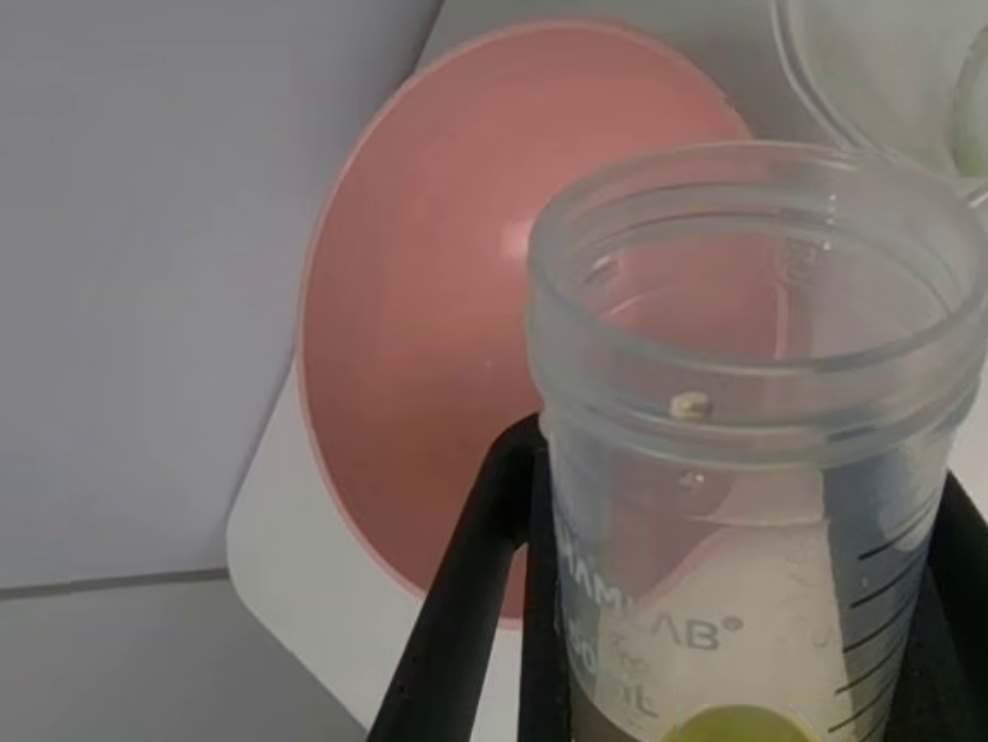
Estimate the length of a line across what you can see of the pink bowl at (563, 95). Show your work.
Physical size ≈ 14.1 cm
Edges: (320, 467), (629, 30)
Size in the image = √((629 − 320)² + (467 − 30)²) = 535 px
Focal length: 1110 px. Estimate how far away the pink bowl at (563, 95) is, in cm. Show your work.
Distance from the camera = focal length × physical size ÷ size in the image = 1110 × 14.1 ÷ 535 = 29.3 cm
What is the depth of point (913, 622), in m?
0.10
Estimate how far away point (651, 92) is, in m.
0.27
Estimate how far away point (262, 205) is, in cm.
37.0
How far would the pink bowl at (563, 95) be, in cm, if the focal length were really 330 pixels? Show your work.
Distance from the camera = focal length × physical size ÷ size in the image = 330 × 14.1 ÷ 535 = 8.7 cm
